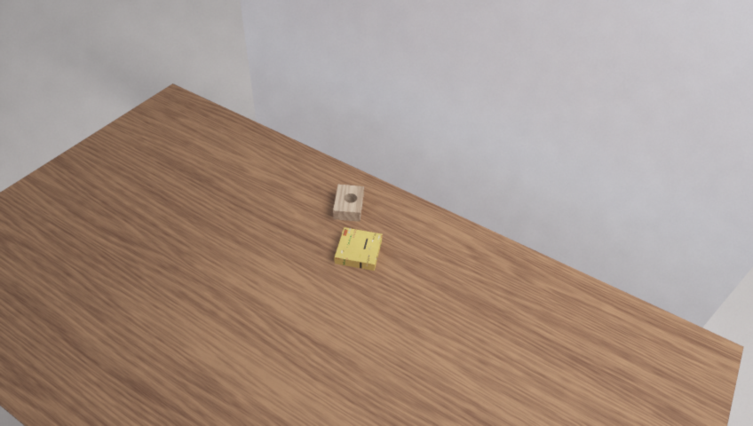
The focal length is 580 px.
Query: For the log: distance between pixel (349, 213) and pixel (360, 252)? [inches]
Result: 4.2 in
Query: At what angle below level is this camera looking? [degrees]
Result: 47 degrees
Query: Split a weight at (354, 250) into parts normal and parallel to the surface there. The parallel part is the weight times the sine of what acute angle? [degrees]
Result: 0 degrees
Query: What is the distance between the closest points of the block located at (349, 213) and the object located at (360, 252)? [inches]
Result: 1.5 in
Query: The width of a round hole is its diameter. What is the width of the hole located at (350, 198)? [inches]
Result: 1.1 in
